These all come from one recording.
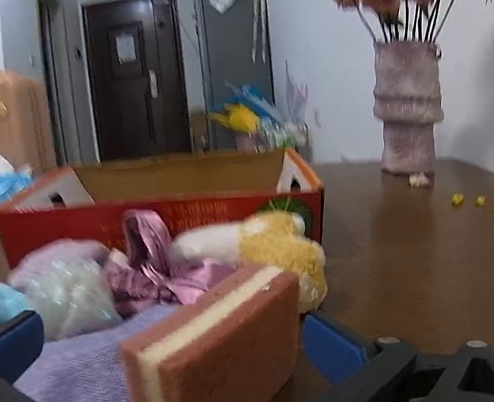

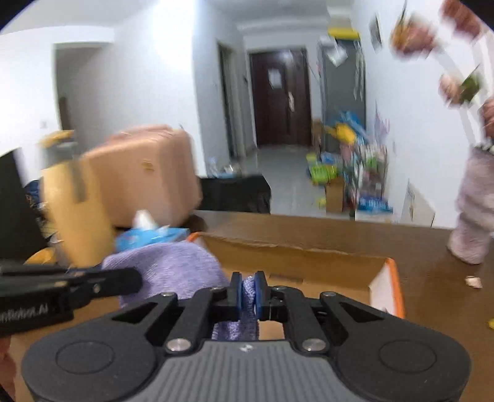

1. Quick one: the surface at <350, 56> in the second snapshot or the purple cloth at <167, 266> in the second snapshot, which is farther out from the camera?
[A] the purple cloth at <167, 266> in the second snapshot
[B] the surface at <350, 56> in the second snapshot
B
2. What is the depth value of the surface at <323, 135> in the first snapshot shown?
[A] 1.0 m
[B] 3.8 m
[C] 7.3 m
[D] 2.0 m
D
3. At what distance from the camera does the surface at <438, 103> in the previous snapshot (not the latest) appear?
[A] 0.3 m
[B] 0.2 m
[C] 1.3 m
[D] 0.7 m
D
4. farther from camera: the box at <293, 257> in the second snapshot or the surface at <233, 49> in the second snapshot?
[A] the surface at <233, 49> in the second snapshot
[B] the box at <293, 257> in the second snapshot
A
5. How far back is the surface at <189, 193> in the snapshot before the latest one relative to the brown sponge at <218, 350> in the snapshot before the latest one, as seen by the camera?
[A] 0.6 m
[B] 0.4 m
B
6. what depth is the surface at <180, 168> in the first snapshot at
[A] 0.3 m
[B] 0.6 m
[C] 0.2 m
B
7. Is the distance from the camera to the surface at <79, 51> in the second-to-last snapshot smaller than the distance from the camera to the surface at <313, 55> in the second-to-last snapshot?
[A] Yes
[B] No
B
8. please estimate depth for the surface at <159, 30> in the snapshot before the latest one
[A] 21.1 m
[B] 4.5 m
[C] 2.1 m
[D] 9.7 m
B
